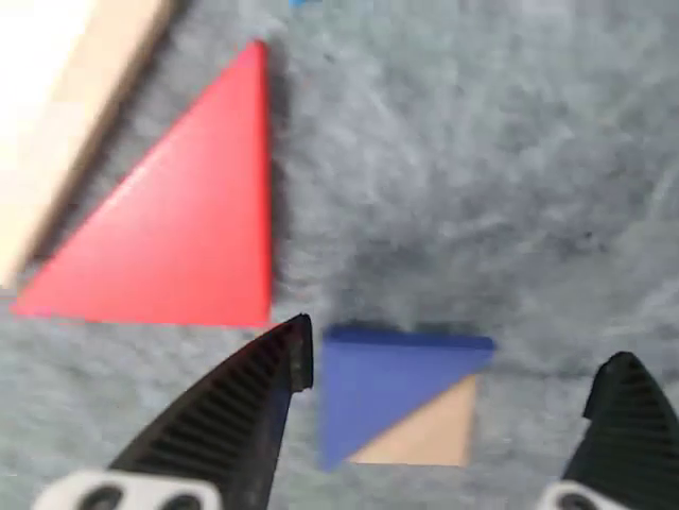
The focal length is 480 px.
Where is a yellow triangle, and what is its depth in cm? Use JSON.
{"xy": [430, 438], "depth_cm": 14.6}
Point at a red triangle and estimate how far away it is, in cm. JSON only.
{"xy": [173, 250], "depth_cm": 11.8}
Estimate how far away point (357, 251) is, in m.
0.13
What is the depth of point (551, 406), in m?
0.15
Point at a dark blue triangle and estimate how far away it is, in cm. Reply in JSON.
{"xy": [380, 374], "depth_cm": 13.5}
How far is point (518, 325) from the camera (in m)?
0.14
